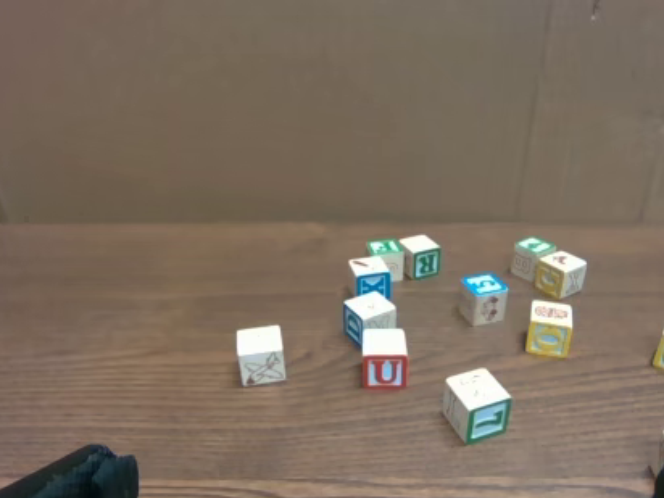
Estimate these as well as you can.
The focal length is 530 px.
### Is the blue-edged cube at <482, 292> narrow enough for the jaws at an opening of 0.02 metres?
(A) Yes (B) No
(B)

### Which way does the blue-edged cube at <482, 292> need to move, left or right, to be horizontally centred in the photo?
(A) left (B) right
(A)

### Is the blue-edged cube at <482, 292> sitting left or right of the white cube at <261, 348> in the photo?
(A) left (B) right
(B)

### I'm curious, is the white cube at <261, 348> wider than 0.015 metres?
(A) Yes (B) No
(A)

